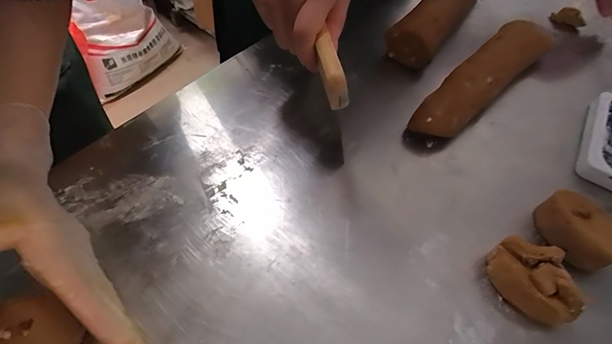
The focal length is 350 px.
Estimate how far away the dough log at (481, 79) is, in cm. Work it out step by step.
Edges: (421, 133), (539, 25)
True size ≈ 18.6 cm
Size in the image = √((539 − 421)² + (133 − 25)²) = 160 px
Distance from the camera = focal length × true size / size in the image = 350 × 18.6 / 160 = 40.7 cm
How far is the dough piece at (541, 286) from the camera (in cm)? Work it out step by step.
Edges: (486, 255), (582, 312)
True size ≈ 8.8 cm
Size in the image = √((582 − 486)² + (312 − 255)²) = 112 px
Distance from the camera = focal length × true size / size in the image = 350 × 8.8 / 112 = 27.5 cm
